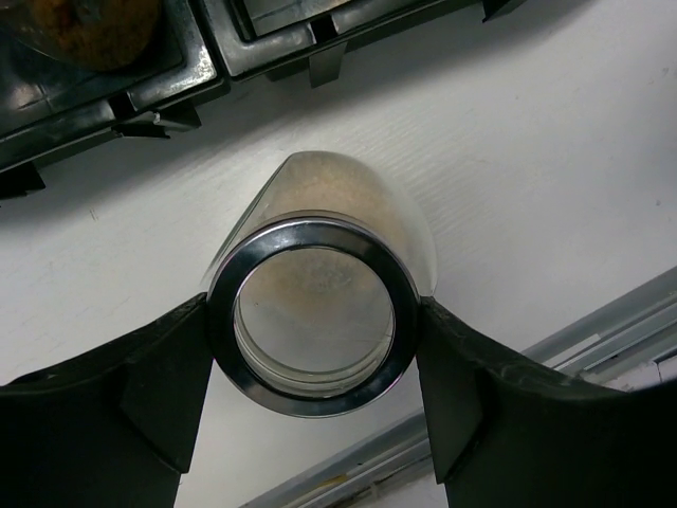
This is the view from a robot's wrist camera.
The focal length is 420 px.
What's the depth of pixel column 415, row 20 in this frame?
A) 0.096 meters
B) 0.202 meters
B)
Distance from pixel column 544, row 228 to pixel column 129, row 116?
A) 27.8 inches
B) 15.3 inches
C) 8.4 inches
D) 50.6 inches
C)
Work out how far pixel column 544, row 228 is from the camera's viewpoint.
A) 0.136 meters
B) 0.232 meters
B)
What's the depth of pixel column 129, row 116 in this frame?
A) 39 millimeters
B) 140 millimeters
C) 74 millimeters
B)
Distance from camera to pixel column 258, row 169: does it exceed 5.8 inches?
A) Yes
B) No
A)
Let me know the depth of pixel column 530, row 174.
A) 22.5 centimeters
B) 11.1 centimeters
A)
